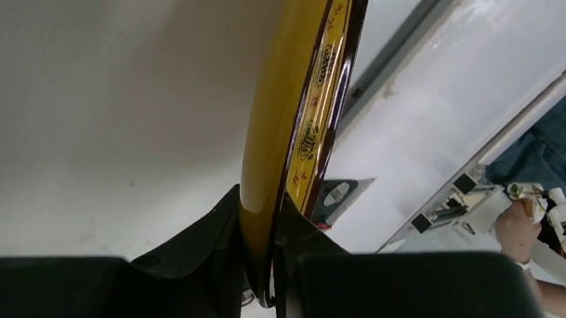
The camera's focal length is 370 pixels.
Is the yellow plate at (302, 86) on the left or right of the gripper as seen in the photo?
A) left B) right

B

